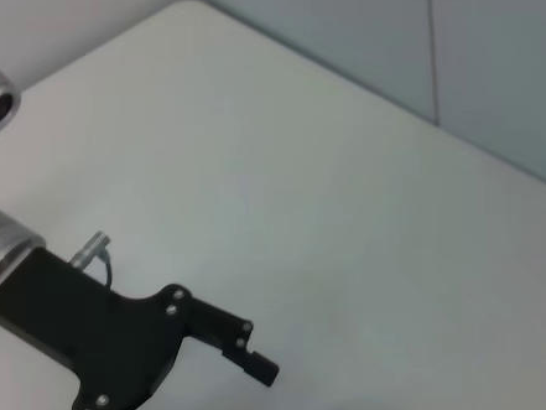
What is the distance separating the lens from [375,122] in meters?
0.677

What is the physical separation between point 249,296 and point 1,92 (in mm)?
264

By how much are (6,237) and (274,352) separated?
8.33 inches

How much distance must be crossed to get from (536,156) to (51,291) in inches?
14.76

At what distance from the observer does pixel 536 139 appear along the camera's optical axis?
22.09 inches

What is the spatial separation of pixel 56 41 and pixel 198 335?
1.779 feet

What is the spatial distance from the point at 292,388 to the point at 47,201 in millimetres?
313

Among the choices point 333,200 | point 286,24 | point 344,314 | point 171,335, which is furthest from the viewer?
point 286,24

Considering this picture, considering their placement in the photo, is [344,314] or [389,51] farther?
[389,51]

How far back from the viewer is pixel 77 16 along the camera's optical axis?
0.832m

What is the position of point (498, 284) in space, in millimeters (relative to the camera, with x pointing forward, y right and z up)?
(530, 162, -57)

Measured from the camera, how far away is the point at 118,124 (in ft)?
2.467

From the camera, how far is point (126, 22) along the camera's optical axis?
870 millimetres

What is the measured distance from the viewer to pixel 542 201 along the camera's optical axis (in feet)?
1.882

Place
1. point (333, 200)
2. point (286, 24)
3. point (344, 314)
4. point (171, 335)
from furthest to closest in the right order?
point (286, 24) → point (333, 200) → point (344, 314) → point (171, 335)

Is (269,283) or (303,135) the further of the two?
(303,135)

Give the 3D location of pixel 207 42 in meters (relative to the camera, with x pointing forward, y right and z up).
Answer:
(0.819, -0.070, 0.174)

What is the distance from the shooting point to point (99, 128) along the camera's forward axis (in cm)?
75.4

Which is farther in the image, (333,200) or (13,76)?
(13,76)

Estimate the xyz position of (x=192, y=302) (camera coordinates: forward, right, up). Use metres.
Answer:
(0.389, -0.042, -0.051)

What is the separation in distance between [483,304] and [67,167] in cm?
40.9

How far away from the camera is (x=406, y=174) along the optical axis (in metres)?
0.624

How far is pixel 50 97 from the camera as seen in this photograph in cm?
80.8
